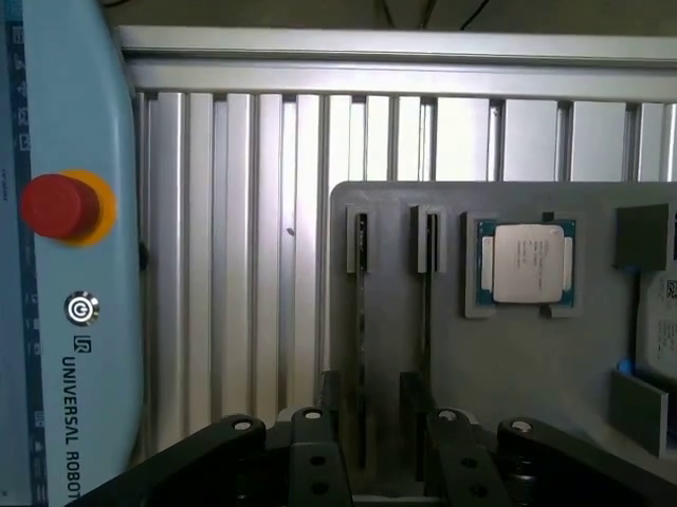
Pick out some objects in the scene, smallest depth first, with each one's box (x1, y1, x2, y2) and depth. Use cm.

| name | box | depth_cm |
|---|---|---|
| computer processor chip | [492, 224, 567, 304] | 22.3 |
| gray plastic tray | [330, 183, 677, 482] | 23.8 |

